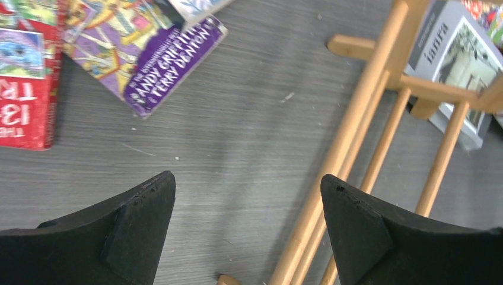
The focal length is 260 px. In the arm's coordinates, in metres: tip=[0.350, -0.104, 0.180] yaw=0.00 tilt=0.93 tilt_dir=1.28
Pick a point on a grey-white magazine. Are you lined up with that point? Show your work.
Grey-white magazine: at (456, 59)
Spot straight below the gripper: (198, 159)
Error right in the picture ~ 0.392 m
Error up in the picture ~ 0.152 m
Picture right, in the arm's axes = (cos(yaw), sin(yaw)) = (cos(0.00), sin(0.00)) = (1.000, 0.000)
Picture up, in the arm's axes = (-sin(yaw), cos(yaw)) = (0.000, 1.000)
Move = error right * picture right + error up * picture up = 0.392 * (1.000, 0.000) + 0.152 * (0.000, 1.000) = (0.392, 0.152) m
Target = tip + move = (0.350, -0.104) + (0.392, 0.152) = (0.742, 0.048) m
Distance to move = sqrt(0.392**2 + 0.152**2) = 0.420 m
Lined up (within 0.02 m)? 0.420 >= 0.02, so no
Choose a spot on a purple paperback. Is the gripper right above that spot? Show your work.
Purple paperback: at (177, 50)
Spot straight below the gripper: (198, 159)
Error right in the picture ~ -0.028 m
Error up in the picture ~ 0.114 m
Picture right, in the arm's axes = (cos(yaw), sin(yaw)) = (cos(0.00), sin(0.00)) = (1.000, 0.000)
Picture up, in the arm's axes = (-sin(yaw), cos(yaw)) = (0.000, 1.000)
Move = error right * picture right + error up * picture up = -0.028 * (1.000, 0.000) + 0.114 * (0.000, 1.000) = (-0.028, 0.114) m
Target = tip + move = (0.350, -0.104) + (-0.028, 0.114) = (0.322, 0.010) m
Distance to move = sqrt((-0.028)**2 + 0.114**2) = 0.117 m
Lined up (within 0.02 m)? 0.117 >= 0.02, so no
